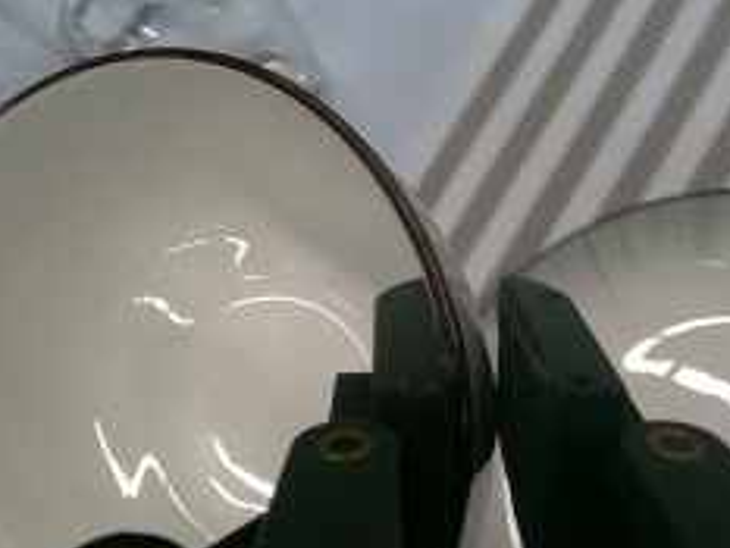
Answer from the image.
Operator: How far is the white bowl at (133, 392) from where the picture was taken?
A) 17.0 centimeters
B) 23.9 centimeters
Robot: A
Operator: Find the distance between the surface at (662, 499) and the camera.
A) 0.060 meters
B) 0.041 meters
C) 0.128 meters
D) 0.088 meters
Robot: A
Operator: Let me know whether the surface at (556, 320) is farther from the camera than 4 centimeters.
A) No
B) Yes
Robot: B
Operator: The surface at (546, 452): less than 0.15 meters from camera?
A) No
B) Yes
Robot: B
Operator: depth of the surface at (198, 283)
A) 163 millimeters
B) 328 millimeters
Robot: A
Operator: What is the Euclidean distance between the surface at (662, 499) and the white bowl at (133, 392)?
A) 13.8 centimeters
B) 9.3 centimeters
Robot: A
